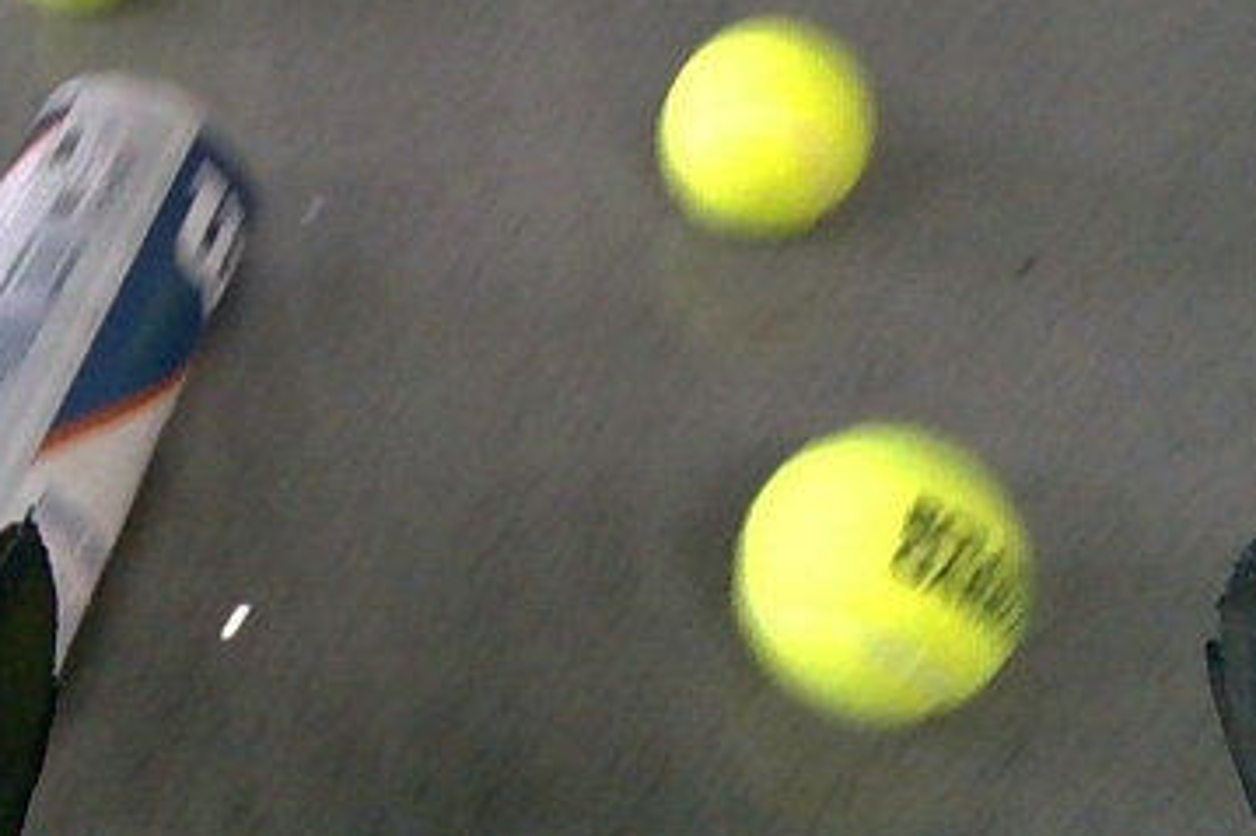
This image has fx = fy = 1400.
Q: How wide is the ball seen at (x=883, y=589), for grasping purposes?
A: I'd say 6.7 cm.
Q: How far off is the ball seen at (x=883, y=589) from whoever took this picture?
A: I'd estimate 30.9 cm.
